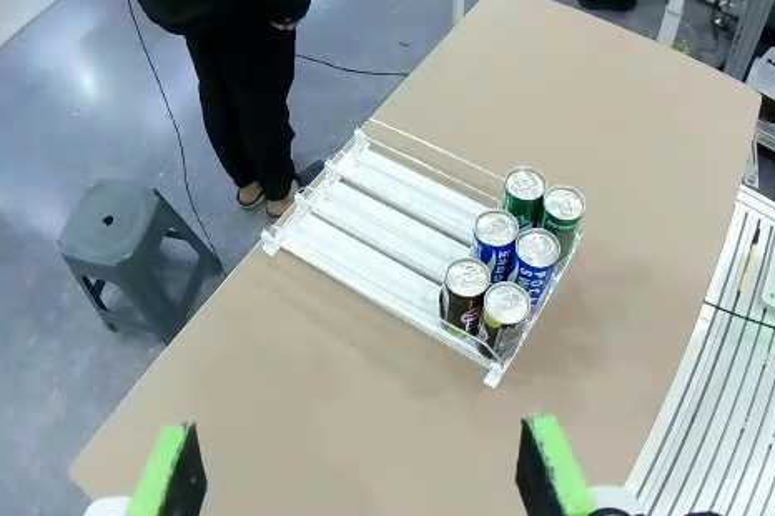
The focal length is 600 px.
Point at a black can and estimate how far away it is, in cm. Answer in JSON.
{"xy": [468, 280], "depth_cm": 66.1}
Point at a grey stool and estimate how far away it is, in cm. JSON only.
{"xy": [120, 222], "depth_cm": 150.5}
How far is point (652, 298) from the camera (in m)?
0.760
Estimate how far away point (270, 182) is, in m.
1.784
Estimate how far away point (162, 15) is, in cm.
121.7
